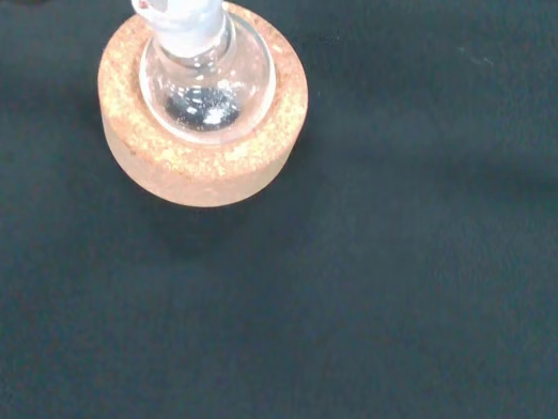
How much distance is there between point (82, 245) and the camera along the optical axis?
0.24 m

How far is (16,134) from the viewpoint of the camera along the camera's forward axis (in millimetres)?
255

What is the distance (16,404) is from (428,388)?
0.484 feet

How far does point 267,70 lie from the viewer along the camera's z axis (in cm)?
24.5

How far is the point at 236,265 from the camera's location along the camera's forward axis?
25.4 centimetres

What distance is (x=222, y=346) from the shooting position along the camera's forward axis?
0.24 metres

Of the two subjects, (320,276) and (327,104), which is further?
(327,104)

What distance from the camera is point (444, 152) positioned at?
290 mm

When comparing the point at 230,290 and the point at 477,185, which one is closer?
the point at 230,290

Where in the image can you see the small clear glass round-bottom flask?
[203, 66]

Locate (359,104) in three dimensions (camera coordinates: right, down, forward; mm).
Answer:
(36, -47, 290)

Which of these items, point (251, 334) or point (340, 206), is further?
point (340, 206)

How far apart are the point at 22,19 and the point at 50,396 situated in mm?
152

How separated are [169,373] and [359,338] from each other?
0.239 ft

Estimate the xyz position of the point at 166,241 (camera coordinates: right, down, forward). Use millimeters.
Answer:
(-43, 12, 252)

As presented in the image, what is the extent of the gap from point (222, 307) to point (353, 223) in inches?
2.54

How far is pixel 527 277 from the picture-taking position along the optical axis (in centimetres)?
27.6

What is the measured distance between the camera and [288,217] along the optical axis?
26.5 cm
